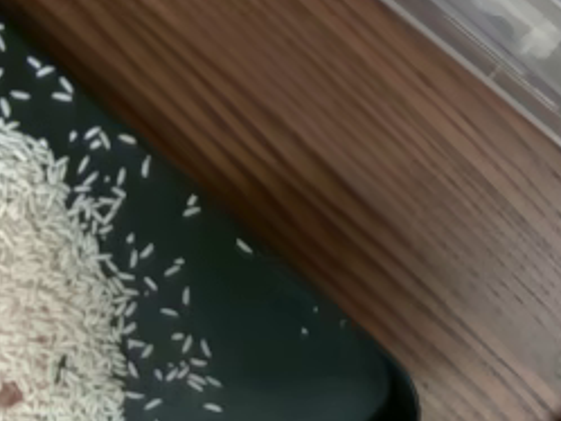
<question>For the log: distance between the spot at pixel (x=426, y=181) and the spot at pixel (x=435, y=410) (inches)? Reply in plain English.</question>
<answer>About 3.5 inches.</answer>
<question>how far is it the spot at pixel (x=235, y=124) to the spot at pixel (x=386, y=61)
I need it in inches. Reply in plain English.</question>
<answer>Approximately 2.4 inches.</answer>
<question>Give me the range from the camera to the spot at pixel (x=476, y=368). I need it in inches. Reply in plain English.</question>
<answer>About 10.8 inches from the camera.</answer>
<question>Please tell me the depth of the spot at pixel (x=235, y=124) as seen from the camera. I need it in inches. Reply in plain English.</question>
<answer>The spot at pixel (x=235, y=124) sits about 11.3 inches away.</answer>
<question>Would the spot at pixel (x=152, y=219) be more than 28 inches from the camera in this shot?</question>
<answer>Nope.</answer>
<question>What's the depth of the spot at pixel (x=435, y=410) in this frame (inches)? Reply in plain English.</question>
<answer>The spot at pixel (x=435, y=410) sits about 10.9 inches away.</answer>
